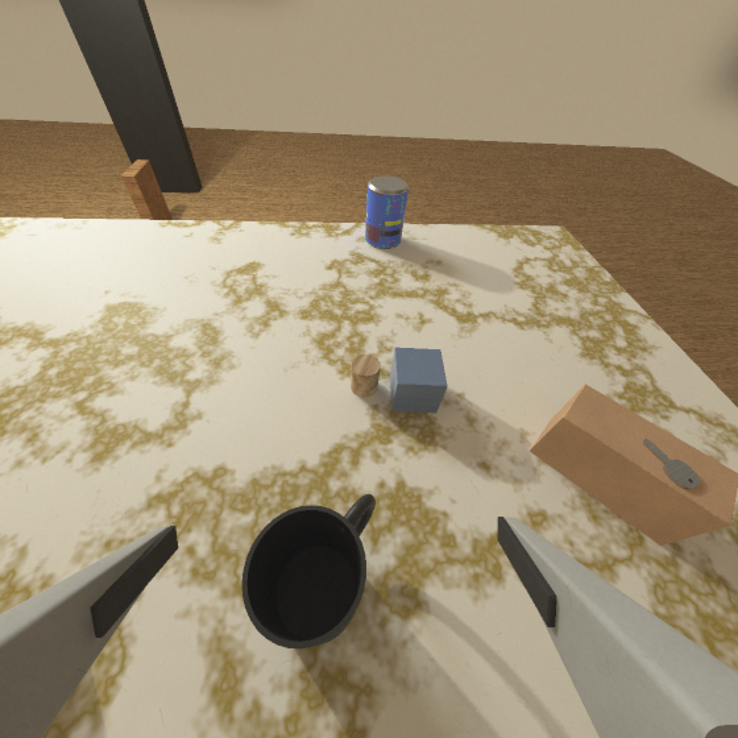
Along the camera's viewing axis, the can at <385, 211> is 59 cm out.
The range from the camera to the mug at <307, 573> is 29 cm.
The point at <148, 457> lies at a distance from the can at <385, 211> of about 52 cm.
The camera sees the key at <675, 468> at a depth of 29 cm.
Weighing the point at <427, 605> against the cylinder at <364, 374> for camera distance, the nearer is the point at <427, 605>.
